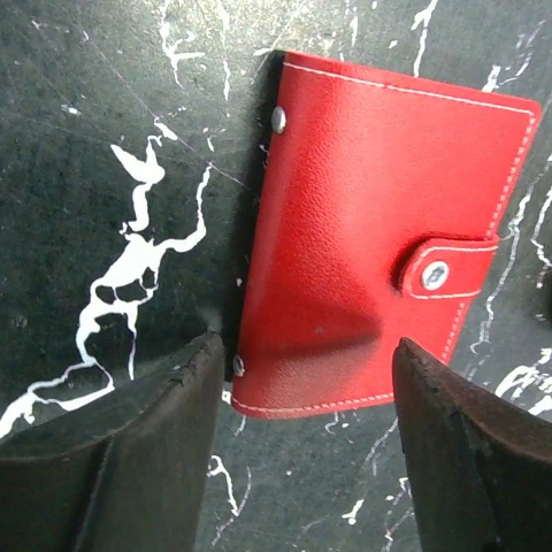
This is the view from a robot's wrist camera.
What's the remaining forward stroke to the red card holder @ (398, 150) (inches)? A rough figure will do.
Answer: about 1 inch
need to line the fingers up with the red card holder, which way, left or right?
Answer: right
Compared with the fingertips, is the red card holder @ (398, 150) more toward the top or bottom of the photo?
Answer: top
